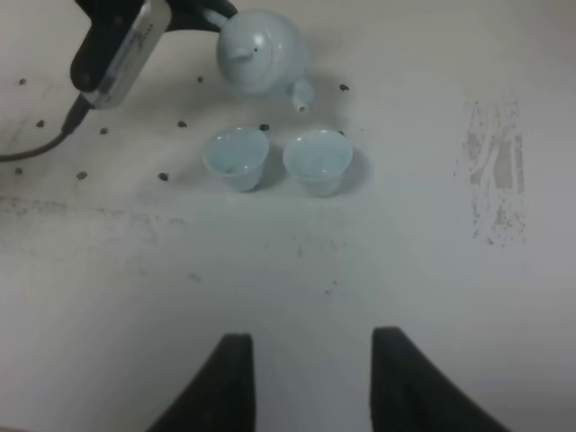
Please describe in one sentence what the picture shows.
A robotic arm with a cable is positioned at a pale teapot beside two matching cups on a worn white surface, with two dark gripper fingers visible at the bottom edge.
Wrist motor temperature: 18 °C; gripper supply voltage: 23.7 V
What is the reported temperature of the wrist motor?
The wrist motor temperature is 18 °C.
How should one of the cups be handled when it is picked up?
Gently, by its sides, kept upright
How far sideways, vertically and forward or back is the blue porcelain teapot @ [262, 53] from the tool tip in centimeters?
To get to the blue porcelain teapot @ [262, 53]: 2.2 centimeters to the left, 3.2 centimeters up and 33.4 centimeters forward.
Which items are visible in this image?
Teapot, two cups, robotic arm, cable, gripper fingers
